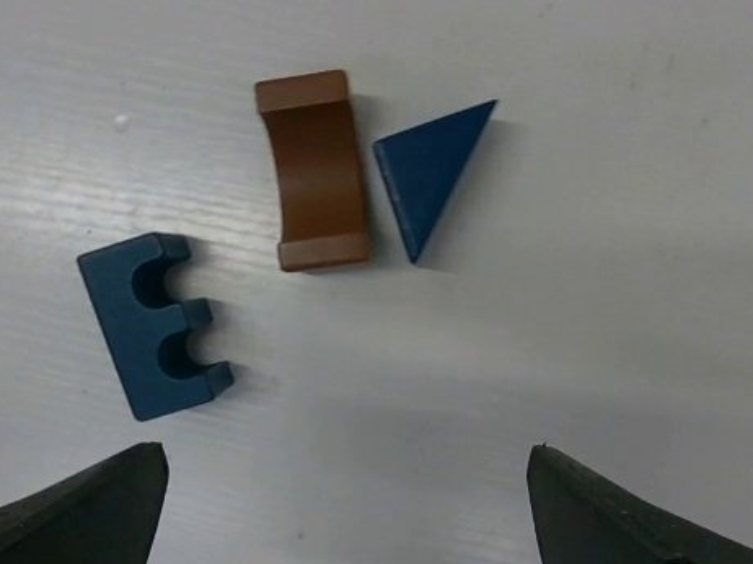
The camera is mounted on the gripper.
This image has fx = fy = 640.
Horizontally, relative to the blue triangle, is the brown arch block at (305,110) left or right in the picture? Left
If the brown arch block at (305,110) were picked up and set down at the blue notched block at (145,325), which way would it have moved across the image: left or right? Left
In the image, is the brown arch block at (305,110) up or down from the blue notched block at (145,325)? Up
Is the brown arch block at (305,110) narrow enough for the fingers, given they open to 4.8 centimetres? Yes
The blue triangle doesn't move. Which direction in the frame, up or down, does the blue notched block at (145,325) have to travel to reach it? Up
